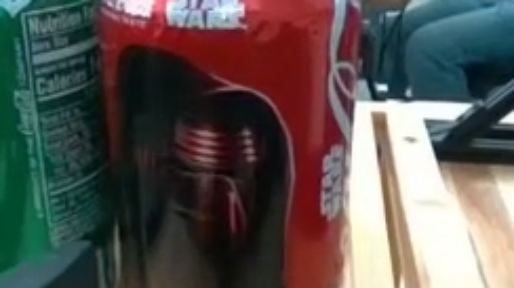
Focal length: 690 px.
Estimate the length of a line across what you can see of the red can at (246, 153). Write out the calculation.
Physical size ≈ 5.7 cm
Edge pixels: (114, 153), (348, 153)
Apparent size = 348 - 114 = 234 px
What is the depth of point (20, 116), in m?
0.165
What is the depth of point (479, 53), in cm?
176.2
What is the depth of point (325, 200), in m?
0.169
